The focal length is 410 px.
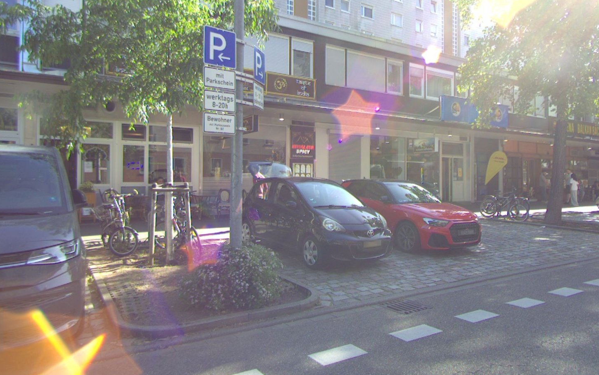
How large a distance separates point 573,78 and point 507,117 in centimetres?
1209

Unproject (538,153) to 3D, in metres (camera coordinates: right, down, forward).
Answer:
(14.24, -1.99, 24.19)

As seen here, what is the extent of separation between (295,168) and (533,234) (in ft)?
26.8

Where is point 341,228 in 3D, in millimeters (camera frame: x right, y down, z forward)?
(688, 634, 6642)

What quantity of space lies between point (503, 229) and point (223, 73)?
9.79 meters

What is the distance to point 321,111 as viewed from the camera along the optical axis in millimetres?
14075

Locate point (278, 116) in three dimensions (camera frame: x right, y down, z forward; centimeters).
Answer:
(-72, -238, 1404)

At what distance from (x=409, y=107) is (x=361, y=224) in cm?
1341

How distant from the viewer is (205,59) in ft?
15.0

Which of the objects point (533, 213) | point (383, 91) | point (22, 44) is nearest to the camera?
point (22, 44)

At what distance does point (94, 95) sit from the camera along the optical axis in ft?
20.3

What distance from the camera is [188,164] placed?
13.4 meters

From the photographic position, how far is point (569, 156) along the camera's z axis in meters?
26.2

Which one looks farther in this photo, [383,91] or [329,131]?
[383,91]

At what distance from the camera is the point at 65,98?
5742 millimetres

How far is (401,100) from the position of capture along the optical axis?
60.9ft

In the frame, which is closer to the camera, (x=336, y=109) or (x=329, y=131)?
(x=336, y=109)

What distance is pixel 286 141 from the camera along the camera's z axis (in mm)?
15426

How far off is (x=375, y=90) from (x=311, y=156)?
4.51 m

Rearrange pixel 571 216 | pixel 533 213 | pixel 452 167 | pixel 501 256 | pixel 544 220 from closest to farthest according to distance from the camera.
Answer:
pixel 501 256
pixel 544 220
pixel 571 216
pixel 533 213
pixel 452 167

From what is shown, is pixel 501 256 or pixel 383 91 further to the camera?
pixel 383 91

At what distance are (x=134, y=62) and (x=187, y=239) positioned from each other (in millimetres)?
3100

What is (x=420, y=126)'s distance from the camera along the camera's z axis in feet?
59.5
